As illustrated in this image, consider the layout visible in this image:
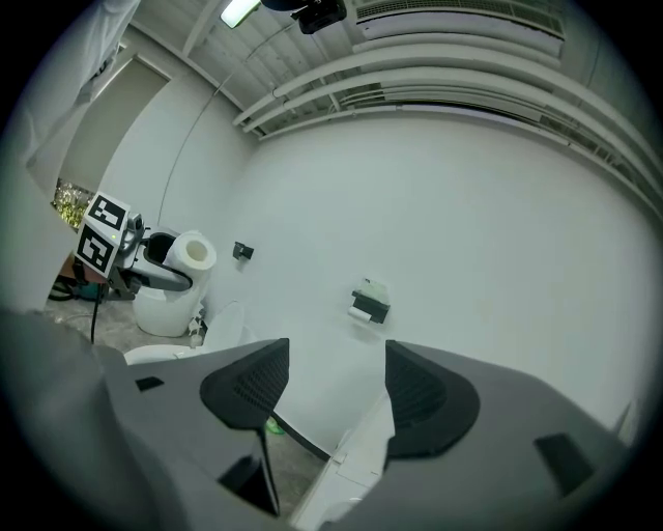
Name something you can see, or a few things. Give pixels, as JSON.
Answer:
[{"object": "holder", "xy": [368, 306]}]

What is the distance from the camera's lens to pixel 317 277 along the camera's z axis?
0.909m

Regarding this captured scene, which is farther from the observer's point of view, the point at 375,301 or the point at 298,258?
the point at 298,258

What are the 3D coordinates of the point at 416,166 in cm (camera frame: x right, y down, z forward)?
(50.3, -58.2, 78.4)

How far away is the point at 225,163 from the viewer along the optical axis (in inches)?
68.21

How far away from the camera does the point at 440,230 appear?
653mm

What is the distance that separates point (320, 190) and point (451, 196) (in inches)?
32.94

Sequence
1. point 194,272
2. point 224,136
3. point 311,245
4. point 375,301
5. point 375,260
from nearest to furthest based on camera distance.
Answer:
1. point 194,272
2. point 375,301
3. point 375,260
4. point 311,245
5. point 224,136

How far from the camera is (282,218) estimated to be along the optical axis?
3.913ft

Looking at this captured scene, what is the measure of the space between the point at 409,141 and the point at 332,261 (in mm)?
977

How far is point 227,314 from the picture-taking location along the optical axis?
2.489ft

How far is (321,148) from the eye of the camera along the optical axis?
1228 mm

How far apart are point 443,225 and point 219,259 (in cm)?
206.3

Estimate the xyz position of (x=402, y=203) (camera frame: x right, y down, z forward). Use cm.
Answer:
(37.6, -32.4, 77.6)

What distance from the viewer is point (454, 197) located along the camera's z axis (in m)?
0.650

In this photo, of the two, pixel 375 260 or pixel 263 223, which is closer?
pixel 375 260

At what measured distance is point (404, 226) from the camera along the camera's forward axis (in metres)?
0.742

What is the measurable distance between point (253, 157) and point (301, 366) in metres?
2.689
